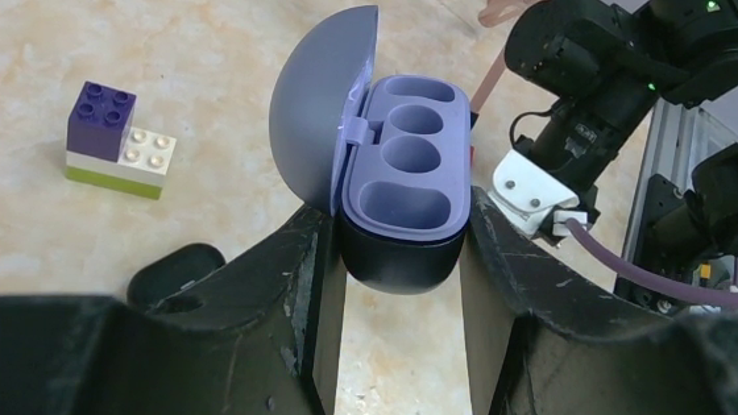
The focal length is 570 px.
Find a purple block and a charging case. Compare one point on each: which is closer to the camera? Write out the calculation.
Purple block: pixel (98, 127), depth ≈ 35.2 cm
Charging case: pixel (369, 140), depth ≈ 13.0 cm
Compare the depths: 13.0 < 35.2
Answer: charging case
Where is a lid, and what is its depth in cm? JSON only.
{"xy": [323, 81], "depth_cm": 11.8}
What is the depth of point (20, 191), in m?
0.382
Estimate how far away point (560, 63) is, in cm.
38.6
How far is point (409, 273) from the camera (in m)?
0.115
